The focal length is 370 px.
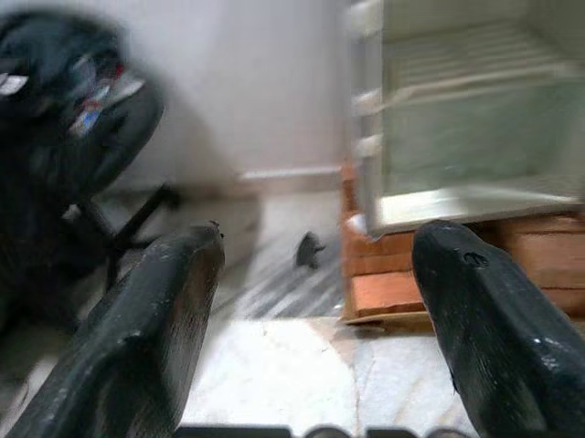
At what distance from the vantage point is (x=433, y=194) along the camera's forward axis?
0.807 metres

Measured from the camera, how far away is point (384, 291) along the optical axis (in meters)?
0.844

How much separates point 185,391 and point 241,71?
3.367 ft

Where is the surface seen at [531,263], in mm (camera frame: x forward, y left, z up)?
(733, -470, -86)

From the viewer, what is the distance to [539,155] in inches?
31.79

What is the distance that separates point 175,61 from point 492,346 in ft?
3.587

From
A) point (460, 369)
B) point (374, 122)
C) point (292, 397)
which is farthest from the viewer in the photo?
point (292, 397)

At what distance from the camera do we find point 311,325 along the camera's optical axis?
0.883 metres

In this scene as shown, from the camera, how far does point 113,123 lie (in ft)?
2.588

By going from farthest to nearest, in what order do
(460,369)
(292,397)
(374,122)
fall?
(292,397) > (374,122) > (460,369)

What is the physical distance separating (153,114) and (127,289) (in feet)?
2.989

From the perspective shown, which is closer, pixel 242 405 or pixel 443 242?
pixel 443 242

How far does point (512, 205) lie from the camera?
0.787 metres

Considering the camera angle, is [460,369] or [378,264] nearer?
[460,369]

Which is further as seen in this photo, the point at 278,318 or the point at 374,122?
the point at 278,318

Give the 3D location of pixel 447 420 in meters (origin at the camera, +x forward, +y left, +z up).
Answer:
(0.693, -0.286, -0.376)

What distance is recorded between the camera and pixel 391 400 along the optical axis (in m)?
0.734

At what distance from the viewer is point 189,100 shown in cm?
107.2

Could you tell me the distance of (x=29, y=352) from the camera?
935mm

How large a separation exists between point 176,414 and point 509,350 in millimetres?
61

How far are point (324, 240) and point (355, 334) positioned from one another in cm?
30.5

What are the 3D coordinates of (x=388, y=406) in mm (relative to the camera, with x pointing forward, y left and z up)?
(727, -185, -367)

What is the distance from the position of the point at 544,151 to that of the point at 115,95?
972 millimetres
